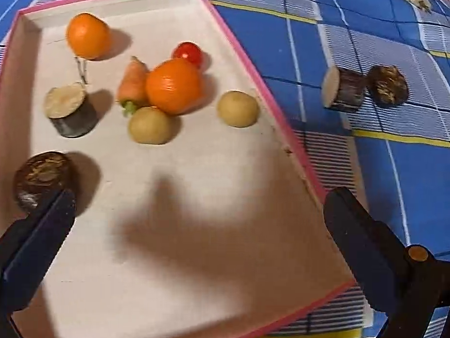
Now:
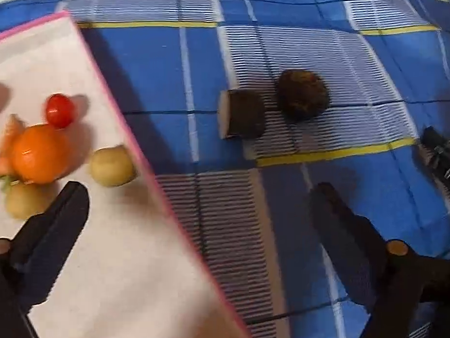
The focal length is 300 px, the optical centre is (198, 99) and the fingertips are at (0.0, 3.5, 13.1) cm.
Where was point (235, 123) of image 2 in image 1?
[341, 94]
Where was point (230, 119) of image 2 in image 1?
[338, 90]
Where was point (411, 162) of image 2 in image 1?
out of view
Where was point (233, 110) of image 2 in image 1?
[341, 82]
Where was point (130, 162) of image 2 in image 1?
[257, 109]
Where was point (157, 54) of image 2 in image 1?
[267, 35]
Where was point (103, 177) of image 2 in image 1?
[231, 118]
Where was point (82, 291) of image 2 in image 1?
[215, 212]
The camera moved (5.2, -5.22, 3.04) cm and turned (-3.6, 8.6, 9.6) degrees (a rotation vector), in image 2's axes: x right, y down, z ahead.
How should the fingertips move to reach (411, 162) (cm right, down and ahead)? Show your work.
In image 1: out of view, so can't triangulate
Estimated depth ≈ 21.6 cm
Right of the camera ≈ 19.2 cm
Down from the camera ≈ 5.6 cm
From the fingertips = (right, down, depth) − fingertips = (19.2, 5.6, 21.6) − (0.0, 3.5, 13.1) = (19.2, 2.1, 8.5) cm
Between the fingers? no
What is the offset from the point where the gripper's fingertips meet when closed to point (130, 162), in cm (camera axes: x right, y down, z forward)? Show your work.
In image 1: (257, 109)
Lens distortion: small
Without the rotation = (257, 109) rotated by (3.6, -8.6, -9.6) degrees = (211, 84)
Disparity in x = 211 − 130 = 81 px
Pixels from centre = 211 − 198 = 13 px
Depth = (focal length × move right − pixels from centre × move ahead) ÷ disparity = (300 × 5.2 − 13 × 3.04) ÷ 81 = (1560 − 39.52) ÷ 81 = 1520.48 ÷ 81 = 18.8 cm
Right of the camera = (x − centre x) × depth ÷ focal length = (130 − 198) × 18.8 ÷ 300 = -4.3 cm
Down from the camera = (y − centre y) × depth ÷ focal length = (162 − 99) × 18.8 ÷ 300 = 3.9 cm
From the fingertips = (right, down, depth) − fingertips = (-4.3, 3.9, 18.8) − (0.0, 3.5, 13.1) = (-4.3, 0.4, 5.7) cm
Between the fingers? no
